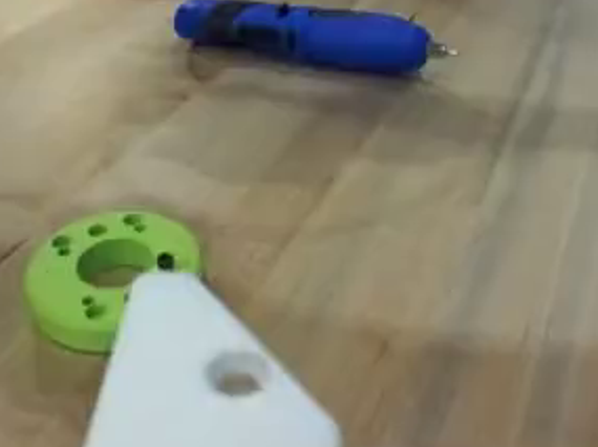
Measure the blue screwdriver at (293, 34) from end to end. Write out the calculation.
True size ≈ 22.9 cm
Endpoints: (174, 22), (450, 50)
Size in pixels = √((450 - 174)² + (50 - 22)²) = 277 px
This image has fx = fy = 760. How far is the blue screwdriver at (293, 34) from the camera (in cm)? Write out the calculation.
Depth = focal length · true size / size in pixels = 760 · 22.9 / 277 = 62.8 cm
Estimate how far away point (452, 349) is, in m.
0.378
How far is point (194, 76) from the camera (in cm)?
59.3
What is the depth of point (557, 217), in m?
0.468
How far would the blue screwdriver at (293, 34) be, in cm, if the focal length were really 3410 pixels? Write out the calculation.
Depth = focal length · true size / size in pixels = 3410 · 22.9 / 277 = 281.9 cm
